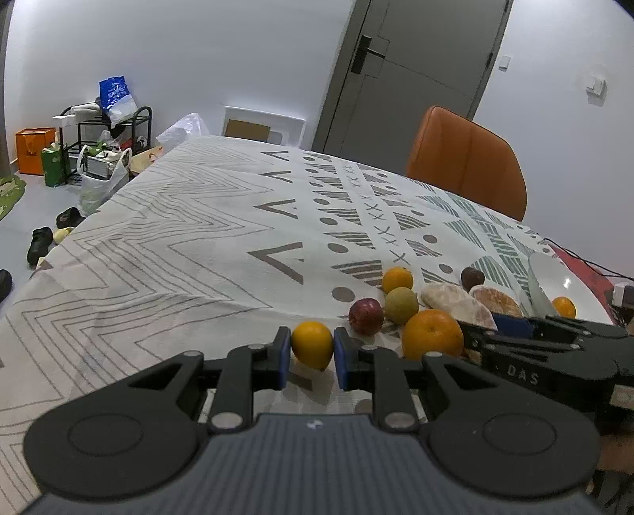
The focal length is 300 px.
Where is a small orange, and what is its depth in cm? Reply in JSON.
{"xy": [312, 344], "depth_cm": 13.3}
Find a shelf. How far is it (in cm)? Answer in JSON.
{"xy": [107, 139], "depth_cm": 128.6}
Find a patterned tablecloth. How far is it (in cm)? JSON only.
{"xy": [190, 246], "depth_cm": 21.5}
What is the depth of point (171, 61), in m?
1.234
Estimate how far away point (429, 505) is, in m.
0.034
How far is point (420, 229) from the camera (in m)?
0.332
